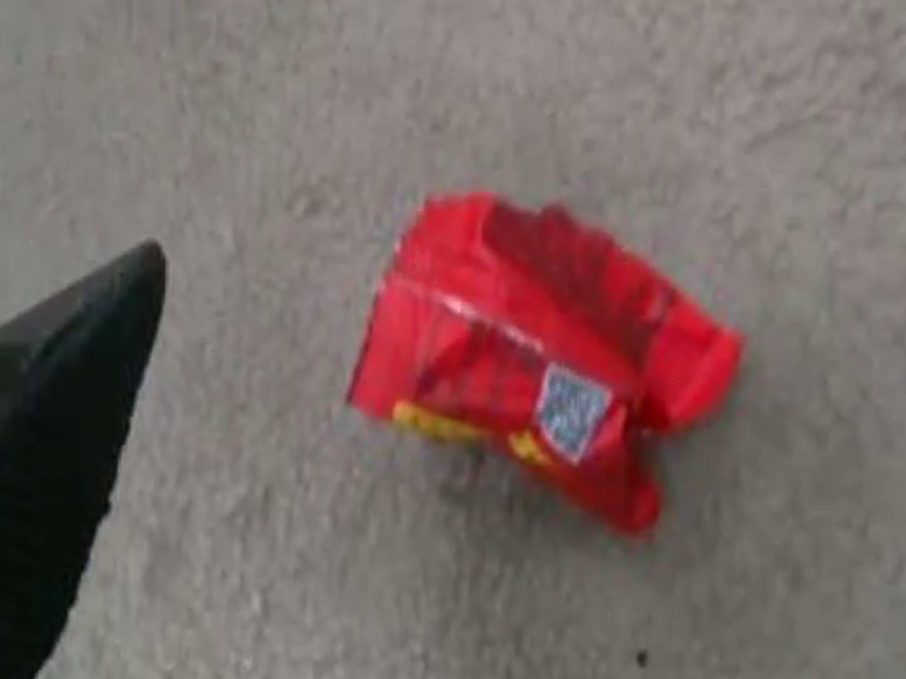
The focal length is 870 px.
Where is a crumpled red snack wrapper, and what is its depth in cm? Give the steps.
Pixel: (532, 359)
Edges: (383, 274), (697, 420)
Size in the image = √((697 − 383)² + (420 − 274)²) = 346 px
True size ≈ 7.1 cm
Depth = focal length × true size / size in the image = 870 × 7.1 / 346 = 17.9 cm
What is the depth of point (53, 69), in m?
0.237
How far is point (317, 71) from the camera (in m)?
0.230
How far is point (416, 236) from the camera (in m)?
0.174
